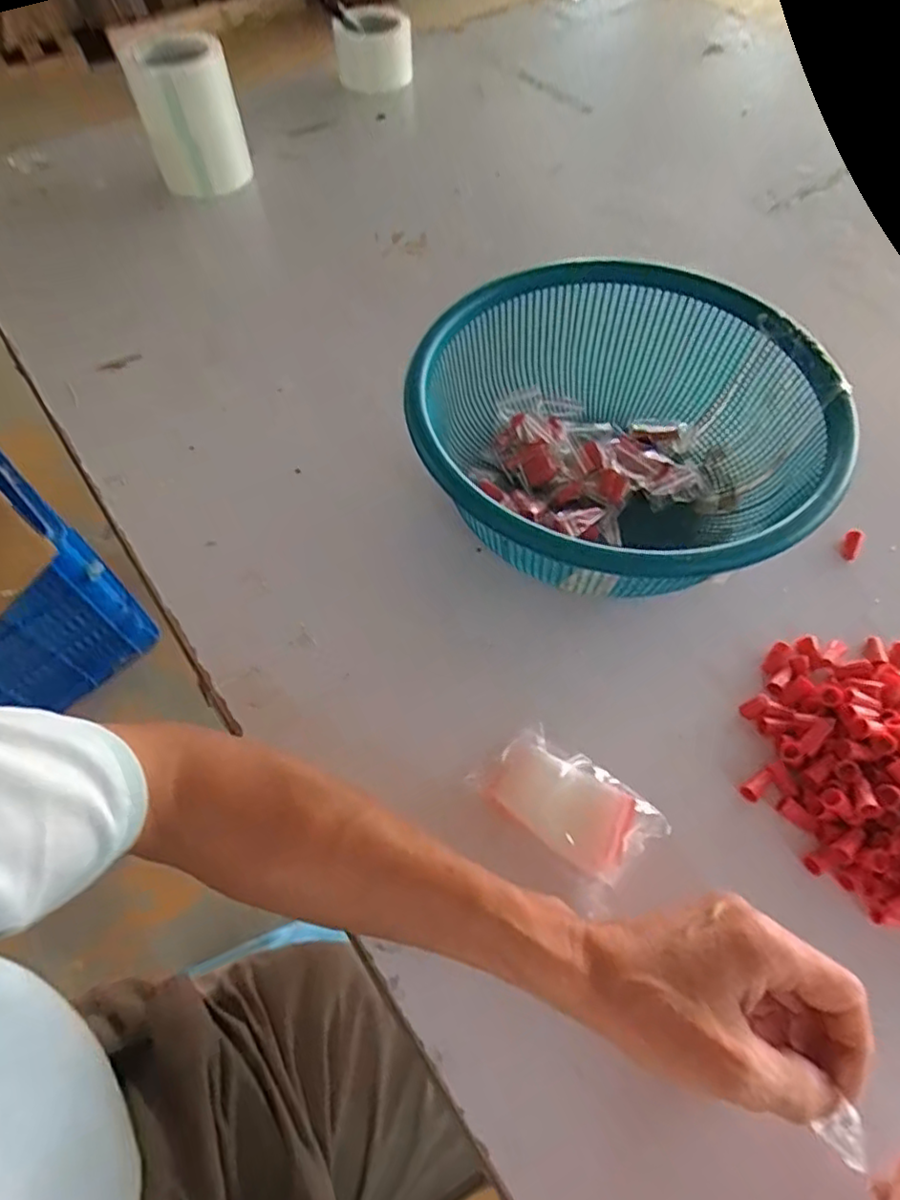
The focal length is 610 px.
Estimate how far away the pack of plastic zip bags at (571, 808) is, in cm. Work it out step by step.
Edges: (502, 751), (638, 855)
Physical span ~ 10.2 cm
Span in the image = sqrt((638 - 502)**2 + (855 - 751)**2) = 171 px
Distance = focal length * physical span / span in the image = 610 * 10.2 / 171 = 36.4 cm
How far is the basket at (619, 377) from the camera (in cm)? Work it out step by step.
Edges: (405, 422), (858, 422)
Physical span ~ 33.3 cm
Span in the image = 858 - 405 = 453 px
Distance = focal length * physical span / span in the image = 610 * 33.3 / 453 = 44.8 cm
